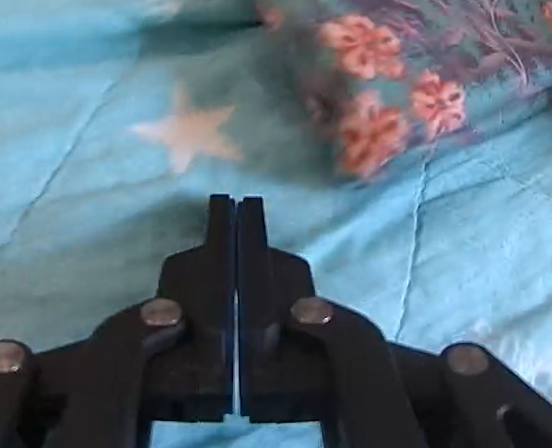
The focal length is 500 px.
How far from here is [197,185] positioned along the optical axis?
0.132 metres

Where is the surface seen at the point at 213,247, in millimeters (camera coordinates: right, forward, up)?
(-13, 102, -5)

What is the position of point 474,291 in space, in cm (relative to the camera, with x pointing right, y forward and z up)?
(5.8, 14.2, -2.3)

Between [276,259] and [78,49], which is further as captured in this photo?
[78,49]

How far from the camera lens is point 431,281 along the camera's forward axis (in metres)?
0.139

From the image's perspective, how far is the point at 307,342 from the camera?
0.273ft

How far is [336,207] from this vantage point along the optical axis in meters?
0.140

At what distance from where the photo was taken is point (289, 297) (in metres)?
0.092

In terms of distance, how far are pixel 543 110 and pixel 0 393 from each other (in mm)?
200

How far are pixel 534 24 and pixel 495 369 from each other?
146 mm

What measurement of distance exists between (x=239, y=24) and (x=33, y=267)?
0.331ft

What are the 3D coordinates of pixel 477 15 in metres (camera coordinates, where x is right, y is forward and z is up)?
(0.070, 0.151, 0.066)

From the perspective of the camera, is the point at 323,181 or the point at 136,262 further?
the point at 323,181

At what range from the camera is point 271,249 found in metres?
0.104

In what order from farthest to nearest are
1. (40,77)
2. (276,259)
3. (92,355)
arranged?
(40,77) > (276,259) > (92,355)

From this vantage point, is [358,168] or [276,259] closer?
[276,259]

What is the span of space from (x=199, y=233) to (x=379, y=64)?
67 mm

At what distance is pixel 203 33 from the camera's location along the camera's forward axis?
5.94 inches

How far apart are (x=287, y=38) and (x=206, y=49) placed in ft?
0.092

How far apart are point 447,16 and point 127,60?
0.335 feet

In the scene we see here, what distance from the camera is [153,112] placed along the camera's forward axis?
13.6 cm

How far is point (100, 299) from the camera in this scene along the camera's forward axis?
0.114m

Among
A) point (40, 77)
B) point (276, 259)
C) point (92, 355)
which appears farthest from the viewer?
point (40, 77)
